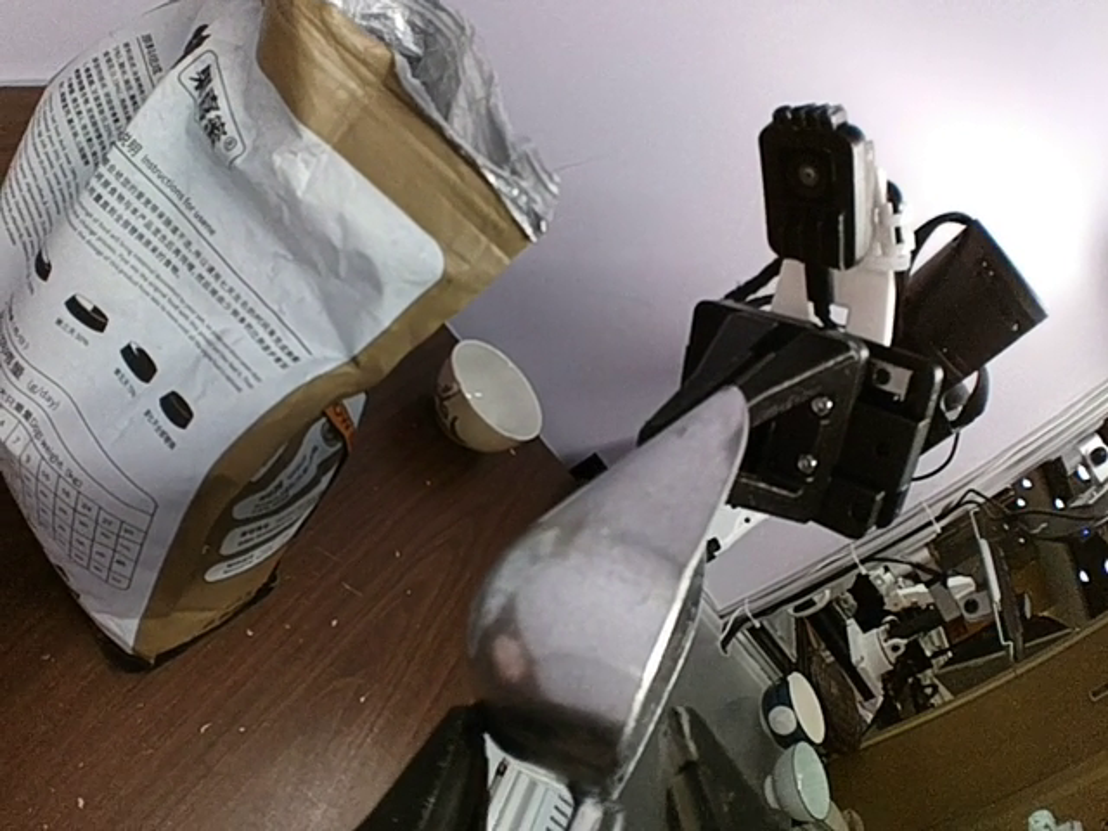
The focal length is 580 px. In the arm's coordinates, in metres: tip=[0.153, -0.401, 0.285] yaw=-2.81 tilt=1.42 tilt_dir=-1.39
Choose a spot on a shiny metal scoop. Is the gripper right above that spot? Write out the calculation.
Shiny metal scoop: at (582, 622)
Spot straight below the gripper: (194, 828)
Error right in the picture ≈ -0.023 m (measured parallel to the ground, though from here the point appears right of the landing spot)
Error up in the picture ≈ 0.001 m
Picture right, in the arm's axes = (cos(yaw), sin(yaw)) = (cos(-2.81), sin(-2.81)) = (-0.946, -0.326)
Picture up, in the arm's axes = (-sin(yaw), cos(yaw)) = (0.326, -0.946)
Move = error right · picture right + error up · picture up = -0.023 · (-0.946, -0.326) + 0.001 · (0.326, -0.946) = (0.022, 0.007) m
Goal = tip + move = (0.153, -0.401) + (0.022, 0.007) = (0.175, -0.394) m
Distance to move = √(0.022² + 0.007²) = 0.023 m
Lined up (within 0.02 m)? 0.023 ≥ 0.02, so no
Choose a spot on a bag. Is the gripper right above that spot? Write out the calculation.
Bag: at (260, 194)
Spot straight below the gripper: (194, 828)
Error right in the picture ≈ -0.115 m (measured parallel to the ground, though from here the point appears right of the landing spot)
Error up in the picture ≈ 0.116 m
Picture right, in the arm's axes = (cos(yaw), sin(yaw)) = (cos(-2.81), sin(-2.81)) = (-0.946, -0.326)
Picture up, in the arm's axes = (-sin(yaw), cos(yaw)) = (0.326, -0.946)
Move = error right · picture right + error up · picture up = -0.115 · (-0.946, -0.326) + 0.116 · (0.326, -0.946) = (0.147, -0.072) m
Goal = tip + move = (0.153, -0.401) + (0.147, -0.072) = (0.300, -0.473) m
Distance to move = √(0.147² + (-0.072)²) = 0.164 m
Lined up (within 0.02 m)? 0.164 ≥ 0.02, so no
